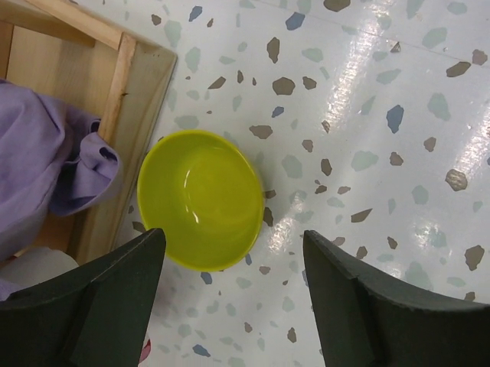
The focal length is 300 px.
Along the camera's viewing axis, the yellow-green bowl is 11 inches out.
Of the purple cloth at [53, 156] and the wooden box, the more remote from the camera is the wooden box.
